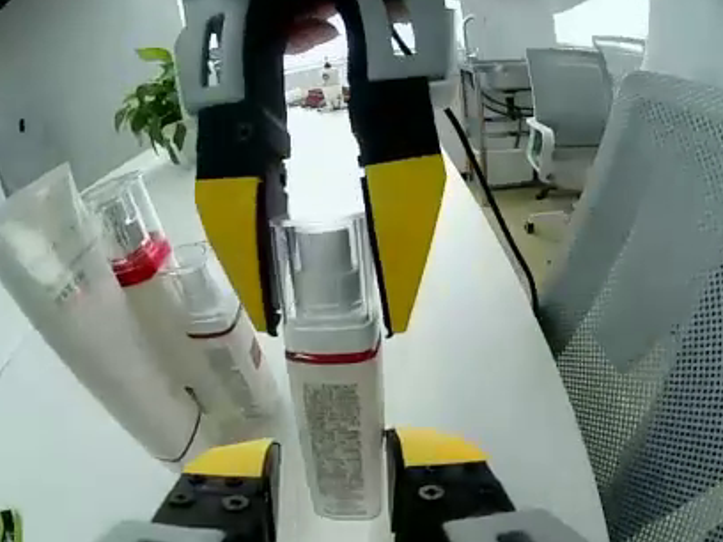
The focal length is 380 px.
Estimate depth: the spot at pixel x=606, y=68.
135.7 centimeters.
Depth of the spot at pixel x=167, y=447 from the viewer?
Its depth is about 16.1 centimeters.
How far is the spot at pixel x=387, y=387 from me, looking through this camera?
The camera is 23.5 centimeters from the spot at pixel x=387, y=387.
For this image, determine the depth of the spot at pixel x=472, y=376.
Somewhere near 23.0 centimeters.
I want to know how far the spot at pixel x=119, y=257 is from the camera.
Its depth is about 15.5 centimeters.
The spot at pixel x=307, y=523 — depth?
It's 16.2 centimeters away.
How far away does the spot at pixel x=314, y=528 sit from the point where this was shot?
The depth is 16.0 centimeters.
